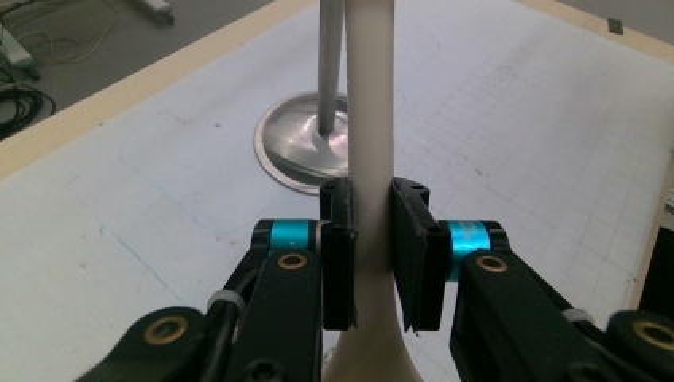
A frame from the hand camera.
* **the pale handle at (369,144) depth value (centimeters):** 8.7
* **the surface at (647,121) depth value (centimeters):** 43.2
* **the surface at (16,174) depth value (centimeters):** 32.0
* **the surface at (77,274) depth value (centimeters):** 27.2
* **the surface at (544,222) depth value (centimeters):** 33.1
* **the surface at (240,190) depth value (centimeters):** 32.9
